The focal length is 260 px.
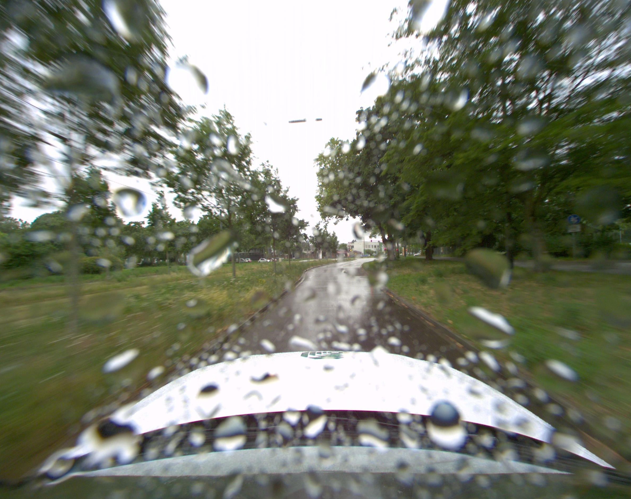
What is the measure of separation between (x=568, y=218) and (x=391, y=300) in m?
14.8

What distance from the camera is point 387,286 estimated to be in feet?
36.7

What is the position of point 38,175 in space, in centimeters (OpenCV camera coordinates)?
(-412, -108, 389)

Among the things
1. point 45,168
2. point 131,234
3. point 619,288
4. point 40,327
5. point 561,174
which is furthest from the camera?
point 131,234

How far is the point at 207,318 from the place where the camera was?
16.7 feet

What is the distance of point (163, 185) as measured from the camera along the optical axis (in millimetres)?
4469

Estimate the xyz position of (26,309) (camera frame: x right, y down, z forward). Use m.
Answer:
(-9.60, 1.96, 8.60)

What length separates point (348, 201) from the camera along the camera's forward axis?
20186mm

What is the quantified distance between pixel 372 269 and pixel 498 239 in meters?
18.0

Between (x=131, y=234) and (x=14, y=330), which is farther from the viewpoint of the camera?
(x=131, y=234)

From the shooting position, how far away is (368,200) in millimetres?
19185

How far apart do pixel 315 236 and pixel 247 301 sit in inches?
1490

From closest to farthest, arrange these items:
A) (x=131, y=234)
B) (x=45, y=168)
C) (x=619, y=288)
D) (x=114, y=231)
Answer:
1. (x=45, y=168)
2. (x=619, y=288)
3. (x=114, y=231)
4. (x=131, y=234)

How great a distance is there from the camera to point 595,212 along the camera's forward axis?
58.5 feet

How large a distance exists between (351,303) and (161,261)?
7657cm

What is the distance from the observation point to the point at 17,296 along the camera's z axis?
10393 millimetres

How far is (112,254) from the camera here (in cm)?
3122

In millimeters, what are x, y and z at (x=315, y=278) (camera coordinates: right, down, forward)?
(26, 1910, 16727)

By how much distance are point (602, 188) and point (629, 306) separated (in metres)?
2.77

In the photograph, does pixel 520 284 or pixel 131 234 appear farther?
pixel 131 234

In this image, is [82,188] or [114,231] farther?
[114,231]

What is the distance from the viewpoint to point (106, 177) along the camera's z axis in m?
4.07

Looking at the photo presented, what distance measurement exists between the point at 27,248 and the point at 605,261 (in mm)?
39090
